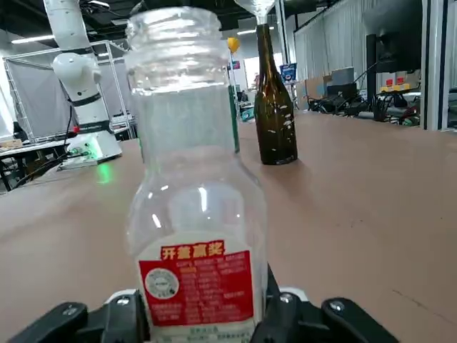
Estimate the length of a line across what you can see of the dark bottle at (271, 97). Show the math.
Actual size ≈ 29.2 cm
Edges: (265, 24), (278, 164)
Size in pixels = √((278 - 265)² + (164 - 24)²) = 141 px
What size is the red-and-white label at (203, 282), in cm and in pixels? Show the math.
Actual size ≈ 4.0 cm
Edges: (144, 288), (250, 279)
Size in pixels = √((250 - 144)² + (288 - 279)²) = 106 px
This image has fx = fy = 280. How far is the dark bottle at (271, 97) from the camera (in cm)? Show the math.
Distance from the camera = focal length × actual size / size in pixels = 280 × 29.2 / 141 = 58.0 cm
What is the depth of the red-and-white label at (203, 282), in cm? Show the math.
Distance from the camera = focal length × actual size / size in pixels = 280 × 4.0 / 106 = 10.6 cm
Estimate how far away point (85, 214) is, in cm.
51.5
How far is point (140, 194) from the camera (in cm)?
11.2
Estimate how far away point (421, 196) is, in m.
0.360
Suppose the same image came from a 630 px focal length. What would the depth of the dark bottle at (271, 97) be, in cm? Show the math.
Distance from the camera = focal length × actual size / size in pixels = 630 × 29.2 / 141 = 130.5 cm
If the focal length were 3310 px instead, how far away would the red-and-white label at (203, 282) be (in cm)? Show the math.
Distance from the camera = focal length × actual size / size in pixels = 3310 × 4.0 / 106 = 124.9 cm
